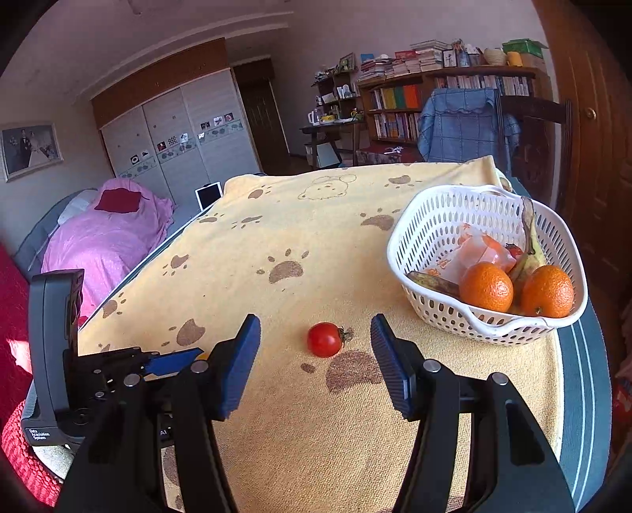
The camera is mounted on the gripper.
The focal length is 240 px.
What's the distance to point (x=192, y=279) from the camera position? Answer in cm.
33.8 centimetres.

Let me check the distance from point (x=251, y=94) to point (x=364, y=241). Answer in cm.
563.4 centimetres.

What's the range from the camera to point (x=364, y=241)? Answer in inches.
11.8 inches.

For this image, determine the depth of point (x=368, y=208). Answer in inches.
14.2 inches.

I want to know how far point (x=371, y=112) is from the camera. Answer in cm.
183.8 centimetres.

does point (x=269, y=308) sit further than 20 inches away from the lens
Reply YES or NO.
NO.

